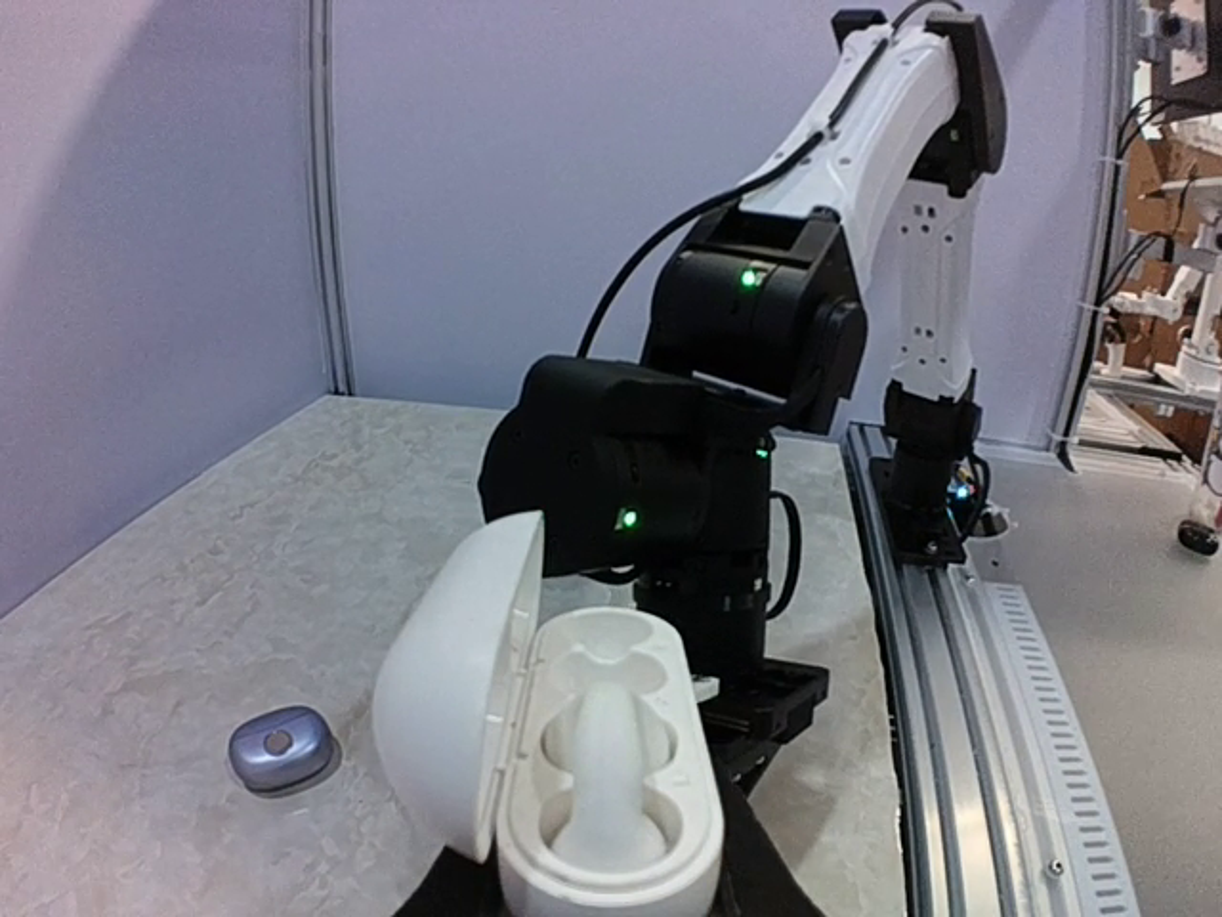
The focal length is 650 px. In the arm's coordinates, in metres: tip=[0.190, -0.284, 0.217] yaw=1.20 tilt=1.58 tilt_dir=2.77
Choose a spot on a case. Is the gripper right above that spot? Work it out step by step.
Case: at (608, 805)
Spot straight below the gripper: (608, 786)
Error right in the picture ≈ 0.000 m
Error up in the picture ≈ -0.024 m
Picture right, in the arm's axes = (cos(yaw), sin(yaw)) = (cos(1.20), sin(1.20)) = (0.362, 0.932)
Picture up, in the arm's axes = (-sin(yaw), cos(yaw)) = (-0.932, 0.362)
Move = error right · picture right + error up · picture up = 0.000 · (0.362, 0.932) + (-0.024) · (-0.932, 0.362) = (0.022, -0.009) m
New position = tip + move = (0.190, -0.284) + (0.022, -0.009) = (0.212, -0.293) m
Length of the move = √(0.022² + (-0.009)²) = 0.024 m
Lined up (within 0.02 m)? 0.024 ≥ 0.02, so no
